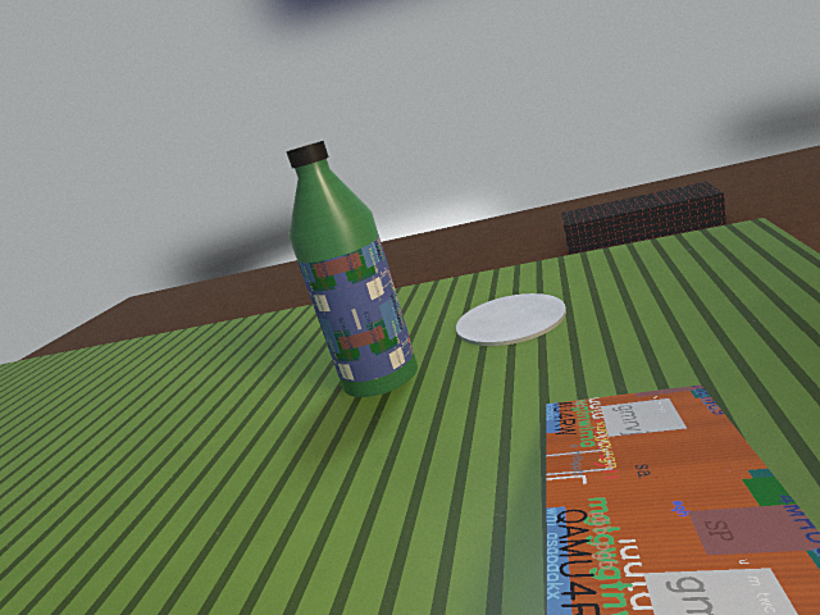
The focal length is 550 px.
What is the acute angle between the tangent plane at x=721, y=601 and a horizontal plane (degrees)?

~12°

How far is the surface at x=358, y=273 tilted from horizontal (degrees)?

~90°

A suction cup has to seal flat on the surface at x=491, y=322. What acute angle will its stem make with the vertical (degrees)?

~0°

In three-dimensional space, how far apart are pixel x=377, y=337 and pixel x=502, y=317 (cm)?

~14 cm

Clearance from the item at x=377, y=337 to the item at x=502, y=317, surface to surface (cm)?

~5 cm

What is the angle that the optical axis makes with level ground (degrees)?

~20°

